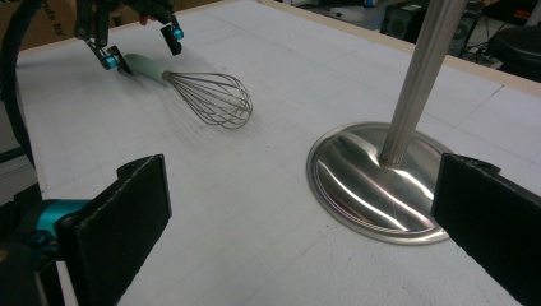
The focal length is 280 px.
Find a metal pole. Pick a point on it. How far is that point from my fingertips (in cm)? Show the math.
Where the fingertips would meet: at (292, 168), depth ~ 11.2 cm
Metal pole: at (430, 46), depth ~ 17.5 cm
Forward = object depth - fingertip depth = 17.5 - 11.2 = 6.3 cm
Right of the fingertips ~ 9.3 cm
Down from the fingertips ~ -7.4 cm
Straight-line distance = sqrt(forward**2 + right**2 + down**2) = sqrt(6.3**2 + 9.3**2 + (-7.4)**2) = 13.5 cm
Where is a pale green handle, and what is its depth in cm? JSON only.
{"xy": [143, 66], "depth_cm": 40.1}
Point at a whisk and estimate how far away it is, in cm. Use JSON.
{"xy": [214, 94], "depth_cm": 36.9}
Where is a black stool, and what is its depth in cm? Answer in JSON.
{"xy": [516, 42], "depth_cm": 93.6}
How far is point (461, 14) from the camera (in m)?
0.161
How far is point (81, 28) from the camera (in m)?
0.323
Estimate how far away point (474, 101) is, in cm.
33.1
